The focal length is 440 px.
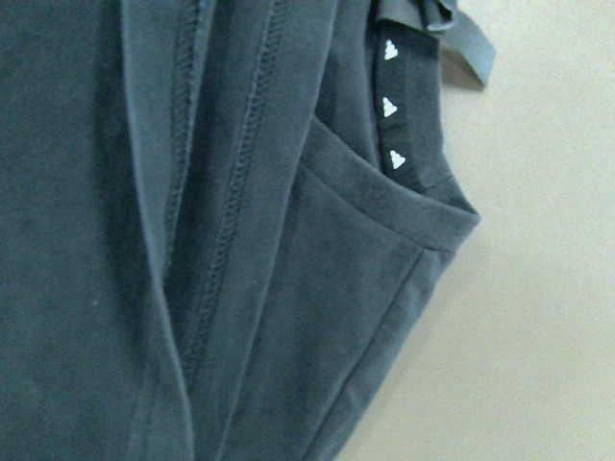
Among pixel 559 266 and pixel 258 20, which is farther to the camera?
pixel 559 266

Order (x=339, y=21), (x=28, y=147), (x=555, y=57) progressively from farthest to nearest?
(x=555, y=57), (x=339, y=21), (x=28, y=147)

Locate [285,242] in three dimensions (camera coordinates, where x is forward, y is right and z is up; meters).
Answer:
(0.151, -0.008, -0.005)

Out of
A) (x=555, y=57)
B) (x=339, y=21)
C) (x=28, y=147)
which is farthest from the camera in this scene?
(x=555, y=57)

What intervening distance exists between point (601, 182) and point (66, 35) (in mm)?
212

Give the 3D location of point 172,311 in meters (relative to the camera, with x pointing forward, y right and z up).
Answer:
(0.139, -0.042, -0.026)

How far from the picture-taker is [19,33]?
0.413 ft

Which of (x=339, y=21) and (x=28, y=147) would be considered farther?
(x=339, y=21)

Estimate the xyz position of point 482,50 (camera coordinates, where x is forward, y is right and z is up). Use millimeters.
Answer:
(170, 67, 68)

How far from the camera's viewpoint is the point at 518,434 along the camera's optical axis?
186mm

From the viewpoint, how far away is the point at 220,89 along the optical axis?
0.139 m

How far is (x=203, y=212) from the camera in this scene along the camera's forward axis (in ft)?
0.458

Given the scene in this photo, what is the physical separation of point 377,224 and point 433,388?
0.073 meters

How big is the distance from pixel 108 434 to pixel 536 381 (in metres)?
0.166

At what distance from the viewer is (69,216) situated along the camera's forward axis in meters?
0.132

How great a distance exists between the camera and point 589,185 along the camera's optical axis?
0.192 m

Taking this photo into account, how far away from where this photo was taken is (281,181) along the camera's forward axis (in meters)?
0.145

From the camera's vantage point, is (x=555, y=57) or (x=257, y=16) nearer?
(x=257, y=16)

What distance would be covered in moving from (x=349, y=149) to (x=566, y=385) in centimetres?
14.3

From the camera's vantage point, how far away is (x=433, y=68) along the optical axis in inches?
6.33

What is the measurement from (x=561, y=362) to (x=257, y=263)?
142 mm

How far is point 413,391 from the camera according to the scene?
0.562ft

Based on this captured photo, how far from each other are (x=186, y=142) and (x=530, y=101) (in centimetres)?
13.8
